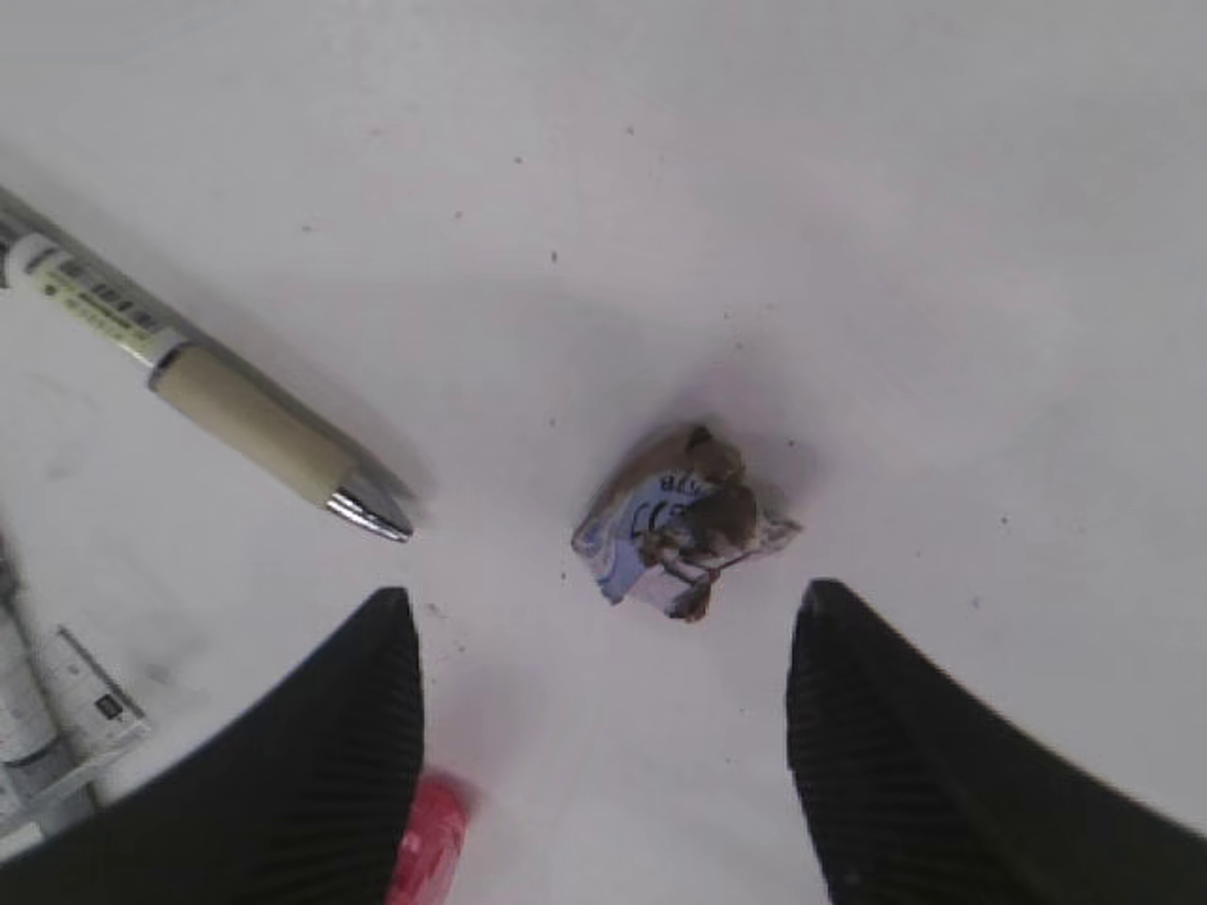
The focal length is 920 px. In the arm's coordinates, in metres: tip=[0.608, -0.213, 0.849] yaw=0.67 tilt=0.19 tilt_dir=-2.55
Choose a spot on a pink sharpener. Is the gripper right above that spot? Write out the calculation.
Pink sharpener: at (430, 841)
Spot straight below the gripper: (632, 492)
Gap right in the picture ≈ -0.040 m
Gap up in the picture ≈ -0.084 m
Picture right, in the arm's axes = (cos(yaw), sin(yaw)) = (cos(0.67), sin(0.67)) = (0.784, 0.621)
Picture up, in the arm's axes = (-sin(yaw), cos(yaw)) = (-0.621, 0.784)
Move = gap right × picture right + gap up × picture up = -0.040 × (0.784, 0.621) + (-0.084) × (-0.621, 0.784) = (0.021, -0.091) m
New position = tip + move = (0.608, -0.213) + (0.021, -0.091) = (0.629, -0.304) m
Distance to move = √(0.021² + (-0.091)²) = 0.093 m
Lined up (within 0.02 m)? 0.093 ≥ 0.02, so no
